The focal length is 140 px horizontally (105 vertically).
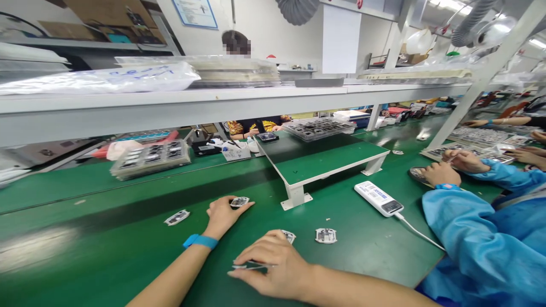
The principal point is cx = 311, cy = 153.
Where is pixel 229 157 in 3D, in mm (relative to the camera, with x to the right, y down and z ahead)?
(-414, 29, 679)

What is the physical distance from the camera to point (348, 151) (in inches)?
19.47

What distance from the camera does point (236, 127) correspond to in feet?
3.464

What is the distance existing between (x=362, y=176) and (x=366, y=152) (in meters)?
0.155

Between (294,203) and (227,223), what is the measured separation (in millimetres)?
180

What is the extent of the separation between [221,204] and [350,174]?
1.487 ft

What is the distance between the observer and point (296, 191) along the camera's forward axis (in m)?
0.372

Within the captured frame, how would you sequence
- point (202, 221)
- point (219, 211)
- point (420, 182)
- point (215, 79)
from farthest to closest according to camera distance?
point (420, 182), point (202, 221), point (219, 211), point (215, 79)

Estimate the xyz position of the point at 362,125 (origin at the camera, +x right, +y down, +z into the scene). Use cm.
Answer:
(42.0, -30.4, 112.4)

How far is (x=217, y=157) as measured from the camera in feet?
2.411

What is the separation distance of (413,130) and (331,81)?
1.769m

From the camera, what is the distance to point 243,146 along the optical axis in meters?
0.660

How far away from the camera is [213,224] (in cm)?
34.0

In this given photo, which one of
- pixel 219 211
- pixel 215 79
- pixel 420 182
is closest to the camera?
pixel 215 79

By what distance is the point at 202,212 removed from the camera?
0.422 metres

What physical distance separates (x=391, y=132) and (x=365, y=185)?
1.124 m

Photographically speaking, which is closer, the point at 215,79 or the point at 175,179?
the point at 215,79

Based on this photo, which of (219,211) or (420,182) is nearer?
(219,211)

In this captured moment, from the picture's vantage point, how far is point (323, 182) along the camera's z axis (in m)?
0.504

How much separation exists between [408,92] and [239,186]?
0.713 meters

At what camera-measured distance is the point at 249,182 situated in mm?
550

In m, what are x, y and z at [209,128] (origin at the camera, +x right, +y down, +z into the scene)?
(-2.080, -0.669, 2.722)
